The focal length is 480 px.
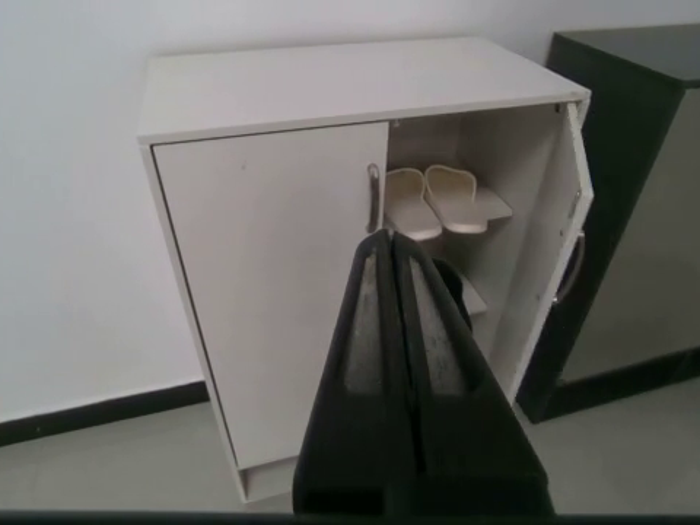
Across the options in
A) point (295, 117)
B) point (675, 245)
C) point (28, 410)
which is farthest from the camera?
point (28, 410)

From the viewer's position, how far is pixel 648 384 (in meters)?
1.27

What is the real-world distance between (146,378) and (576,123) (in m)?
1.01

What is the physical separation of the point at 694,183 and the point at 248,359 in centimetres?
77.8

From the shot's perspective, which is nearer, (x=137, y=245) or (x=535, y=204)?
(x=535, y=204)

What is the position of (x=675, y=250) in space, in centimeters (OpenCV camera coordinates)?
(61.0, -2.3, 89.1)

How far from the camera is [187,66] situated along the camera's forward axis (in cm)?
67.2

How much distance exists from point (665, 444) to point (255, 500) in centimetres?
103.9

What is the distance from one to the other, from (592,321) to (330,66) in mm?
686

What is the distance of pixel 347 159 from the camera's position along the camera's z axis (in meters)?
0.57

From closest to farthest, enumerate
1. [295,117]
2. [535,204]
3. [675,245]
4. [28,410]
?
[295,117] → [535,204] → [675,245] → [28,410]

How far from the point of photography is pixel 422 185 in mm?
806

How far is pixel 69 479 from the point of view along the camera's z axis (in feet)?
3.43

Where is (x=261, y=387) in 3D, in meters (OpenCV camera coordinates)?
(-0.142, 0.201, 0.771)

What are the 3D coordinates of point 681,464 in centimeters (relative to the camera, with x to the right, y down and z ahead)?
(83.7, 51.0, 119.3)

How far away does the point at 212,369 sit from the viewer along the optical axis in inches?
27.68

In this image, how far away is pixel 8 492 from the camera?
1.03m

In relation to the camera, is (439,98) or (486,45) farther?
(486,45)

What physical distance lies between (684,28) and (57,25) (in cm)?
108.5

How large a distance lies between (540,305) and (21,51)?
0.86 m

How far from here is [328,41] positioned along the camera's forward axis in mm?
778

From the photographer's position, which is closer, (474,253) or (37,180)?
(37,180)

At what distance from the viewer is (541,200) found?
0.72m
